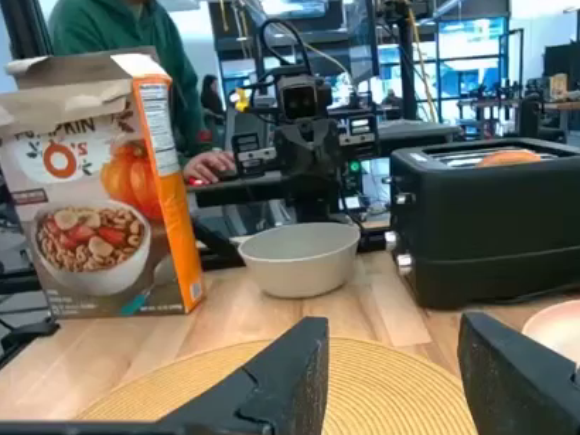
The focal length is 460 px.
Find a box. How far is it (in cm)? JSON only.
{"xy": [78, 131], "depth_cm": 51.0}
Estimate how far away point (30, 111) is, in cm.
49.6
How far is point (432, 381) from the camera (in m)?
0.411
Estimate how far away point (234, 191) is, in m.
0.661
